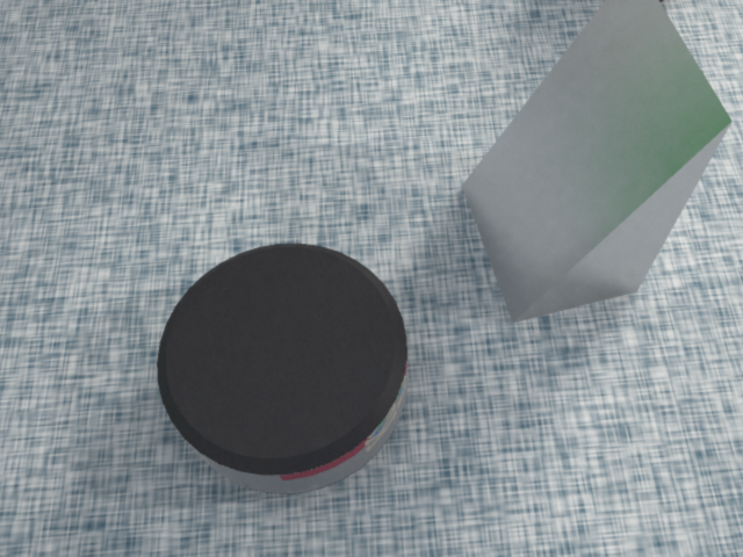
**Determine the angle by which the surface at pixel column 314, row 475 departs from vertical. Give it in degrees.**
0 degrees

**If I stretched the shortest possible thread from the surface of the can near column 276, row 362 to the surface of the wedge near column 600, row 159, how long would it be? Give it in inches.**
1.8 in

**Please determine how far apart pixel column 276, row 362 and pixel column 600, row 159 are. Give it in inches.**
5.0 in

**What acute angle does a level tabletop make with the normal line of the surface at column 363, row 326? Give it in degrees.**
90 degrees

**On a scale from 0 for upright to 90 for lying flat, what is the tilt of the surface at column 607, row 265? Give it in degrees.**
0 degrees

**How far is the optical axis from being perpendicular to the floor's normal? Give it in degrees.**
61 degrees

